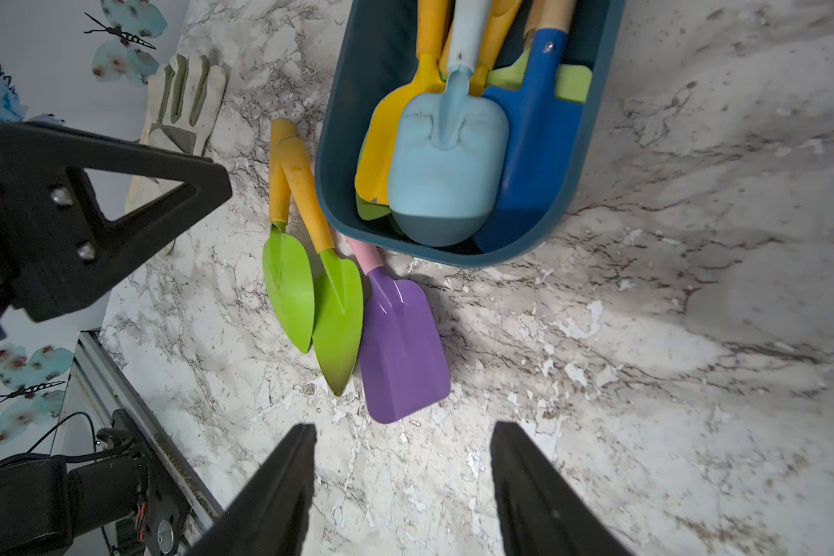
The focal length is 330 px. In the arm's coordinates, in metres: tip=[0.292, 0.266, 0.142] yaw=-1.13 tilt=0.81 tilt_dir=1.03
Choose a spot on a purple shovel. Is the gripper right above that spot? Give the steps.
Purple shovel: pixel (404, 368)
Where the gripper would land: (506, 380)
Gap right in the image: about -0.069 m
Gap up in the image: about 0.004 m
Image right, in the arm's axes = (cos(yaw), sin(yaw)) = (cos(-1.13), sin(-1.13)) = (0.427, -0.904)
Image up, in the arm's axes = (-sin(yaw), cos(yaw)) = (0.904, 0.427)
Move = gap right * image right + gap up * image up = -0.069 * (0.427, -0.904) + 0.004 * (0.904, 0.427) = (-0.026, 0.064) m
Target = tip + move = (0.292, 0.266) + (-0.026, 0.064) = (0.266, 0.330) m
Length of the move = sqrt((-0.026)^2 + 0.064^2) = 0.069 m
Lined up (within 0.02 m)? 0.069 >= 0.02, so no
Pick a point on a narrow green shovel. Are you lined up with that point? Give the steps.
Narrow green shovel: pixel (338, 288)
Where the gripper would land: (506, 380)
Gap right in the image: about -0.136 m
Gap up in the image: about 0.061 m
Image right, in the arm's axes = (cos(yaw), sin(yaw)) = (cos(-1.13), sin(-1.13)) = (0.427, -0.904)
Image up, in the arm's axes = (-sin(yaw), cos(yaw)) = (0.904, 0.427)
Move = gap right * image right + gap up * image up = -0.136 * (0.427, -0.904) + 0.061 * (0.904, 0.427) = (-0.003, 0.149) m
Target = tip + move = (0.292, 0.266) + (-0.003, 0.149) = (0.289, 0.415) m
Length of the move = sqrt((-0.003)^2 + 0.149^2) = 0.149 m
Lined up (within 0.02 m)? 0.149 >= 0.02, so no
